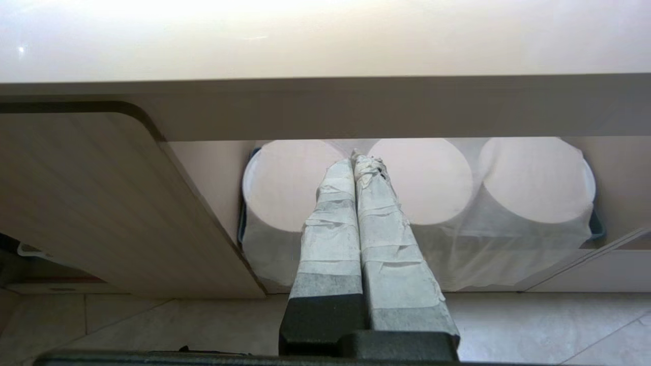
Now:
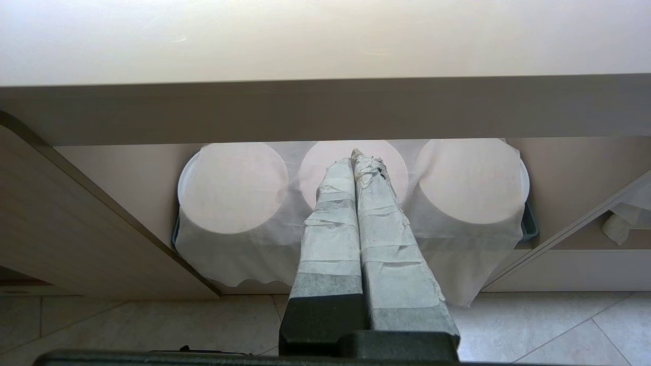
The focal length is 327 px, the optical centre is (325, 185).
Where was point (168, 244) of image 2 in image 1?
[235, 242]
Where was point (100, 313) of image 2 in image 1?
[144, 311]
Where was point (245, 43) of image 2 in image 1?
[387, 39]
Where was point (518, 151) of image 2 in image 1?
[579, 151]
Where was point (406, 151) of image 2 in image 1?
[467, 150]
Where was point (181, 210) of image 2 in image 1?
[248, 208]
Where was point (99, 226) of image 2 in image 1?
[180, 224]
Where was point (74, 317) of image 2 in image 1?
[118, 316]
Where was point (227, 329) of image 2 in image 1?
[272, 328]
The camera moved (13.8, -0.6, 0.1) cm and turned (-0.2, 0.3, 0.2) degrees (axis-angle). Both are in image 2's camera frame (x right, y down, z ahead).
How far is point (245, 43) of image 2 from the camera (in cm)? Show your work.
Same point in image 1: (387, 39)
Lens distortion: small
Without the rotation = (387, 39) rotated by (0.2, -0.3, -0.2) degrees = (385, 38)
Disparity in x = 385 - 245 = 140 px
Pixels from centre = 385 - 325 = 60 px
Depth = (focal length · move right - pixels from centre · move ahead) / disparity = (327 · 13.8 - 60 · 0.1) / 140 = (4512.6 - 6) / 140 = 4506.6 / 140 = 32.2 cm
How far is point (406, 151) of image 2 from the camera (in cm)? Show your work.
Same point in image 1: (467, 150)
Lens distortion: small
Without the rotation = (467, 150) rotated by (0.2, -0.3, -0.2) degrees = (465, 148)
Disparity in x = 465 - 406 = 59 px
Pixels from centre = 465 - 325 = 140 px
Depth = (focal length · move right - pixels from centre · move ahead) / disparity = (327 · 13.8 - 140 · 0.1) / 59 = (4512.6 - 14) / 59 = 4498.6 / 59 = 76.2 cm
